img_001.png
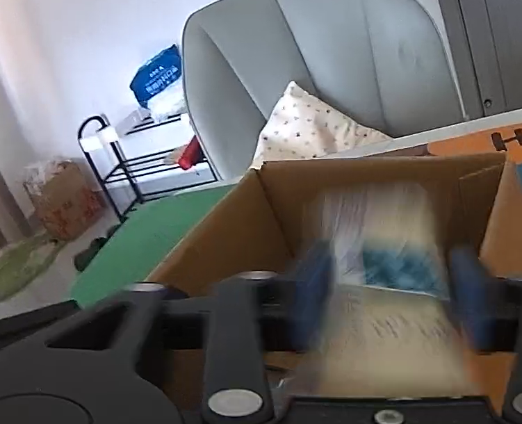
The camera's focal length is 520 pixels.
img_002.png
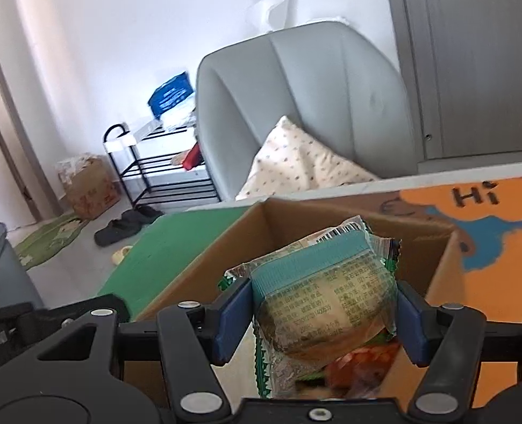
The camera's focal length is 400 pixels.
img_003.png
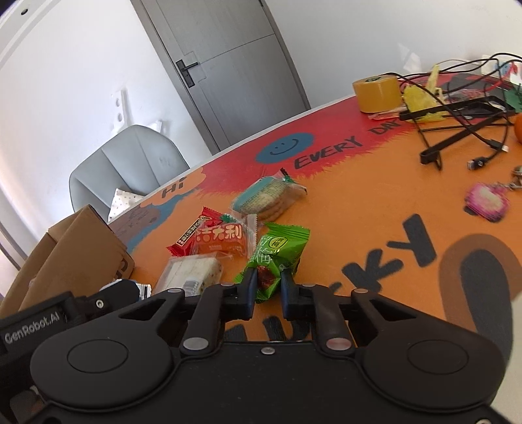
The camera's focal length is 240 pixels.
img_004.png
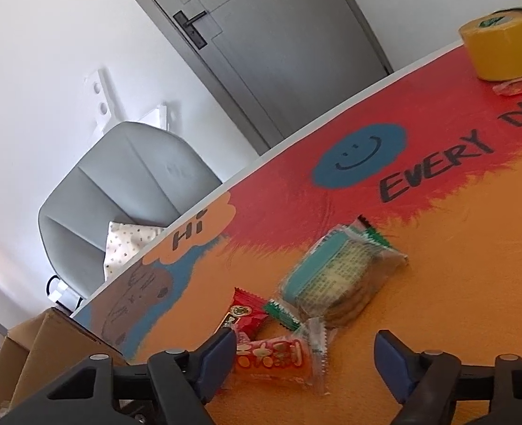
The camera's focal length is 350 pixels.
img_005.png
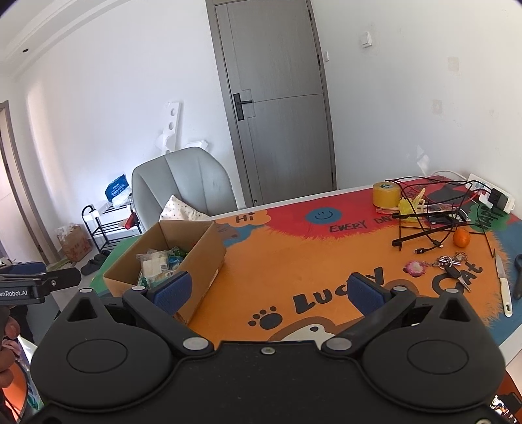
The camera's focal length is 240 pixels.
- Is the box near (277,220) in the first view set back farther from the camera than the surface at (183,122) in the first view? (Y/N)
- N
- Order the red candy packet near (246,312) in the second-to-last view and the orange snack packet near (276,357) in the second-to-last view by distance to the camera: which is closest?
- Of the two, the red candy packet near (246,312) in the second-to-last view and the orange snack packet near (276,357) in the second-to-last view, the one nearest the camera is the orange snack packet.
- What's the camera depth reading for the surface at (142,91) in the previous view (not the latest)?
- Along the camera's viewing axis, the surface at (142,91) in the previous view (not the latest) is 1.7 meters out.
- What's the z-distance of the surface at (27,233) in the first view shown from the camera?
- In camera coordinates, the surface at (27,233) in the first view shown has a depth of 2.7 meters.
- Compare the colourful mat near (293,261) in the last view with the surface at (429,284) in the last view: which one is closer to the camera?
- When the colourful mat near (293,261) in the last view and the surface at (429,284) in the last view are compared by distance to the camera, the closer is the surface at (429,284) in the last view.
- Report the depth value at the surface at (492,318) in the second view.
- The distance between the lens and the surface at (492,318) in the second view is 0.3 meters.
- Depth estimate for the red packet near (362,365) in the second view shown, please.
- Relative to the camera, the red packet near (362,365) in the second view shown sits at a depth of 0.2 meters.
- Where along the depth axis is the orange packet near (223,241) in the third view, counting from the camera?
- By my estimate, the orange packet near (223,241) in the third view is 0.2 meters from the camera.
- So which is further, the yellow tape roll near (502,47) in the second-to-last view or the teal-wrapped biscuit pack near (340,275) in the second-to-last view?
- Measured from the camera, the farther of the yellow tape roll near (502,47) in the second-to-last view and the teal-wrapped biscuit pack near (340,275) in the second-to-last view is the yellow tape roll.
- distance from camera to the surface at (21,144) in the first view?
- The photo places the surface at (21,144) in the first view at a depth of 2.6 meters.
